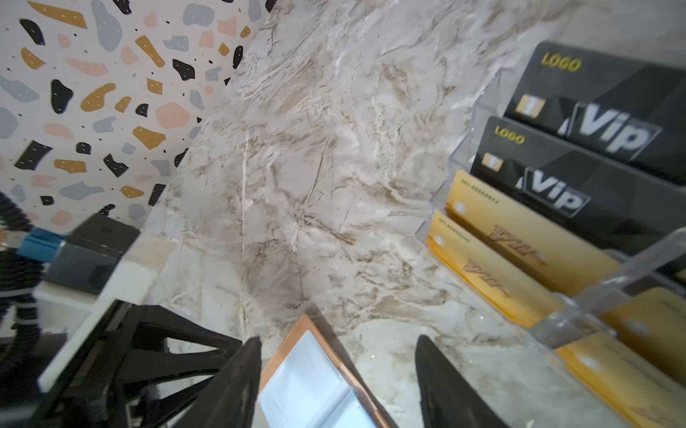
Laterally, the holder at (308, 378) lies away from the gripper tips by 0.031 m left.
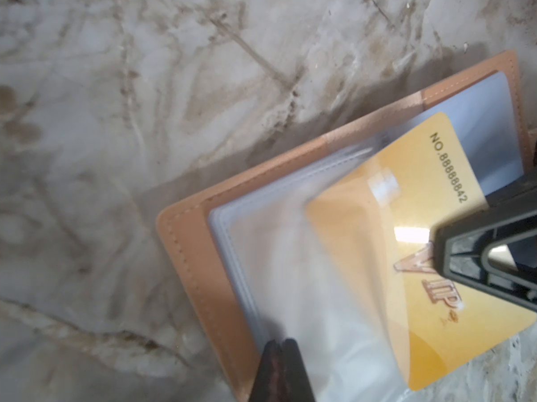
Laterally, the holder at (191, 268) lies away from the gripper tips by 0.027 m left.
